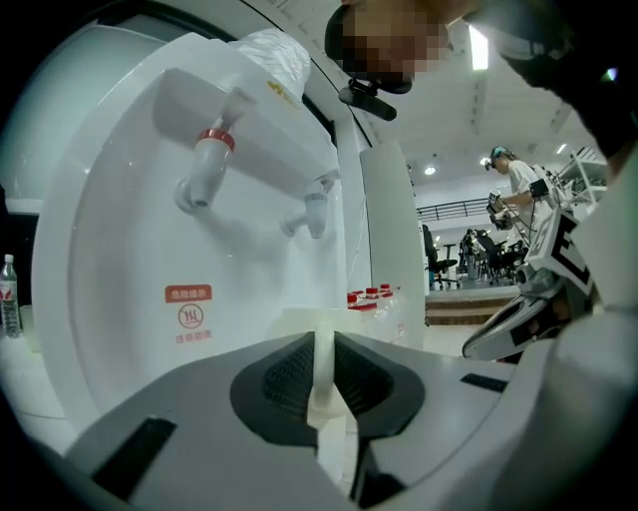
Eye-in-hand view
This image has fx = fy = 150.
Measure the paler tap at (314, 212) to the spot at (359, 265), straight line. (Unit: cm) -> 118.6 cm.
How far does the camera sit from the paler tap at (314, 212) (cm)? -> 14.8 cm.
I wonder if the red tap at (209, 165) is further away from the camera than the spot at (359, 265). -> No.
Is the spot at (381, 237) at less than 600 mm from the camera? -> No.
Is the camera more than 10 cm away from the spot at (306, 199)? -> Yes.
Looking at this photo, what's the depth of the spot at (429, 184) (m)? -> 6.079 m.
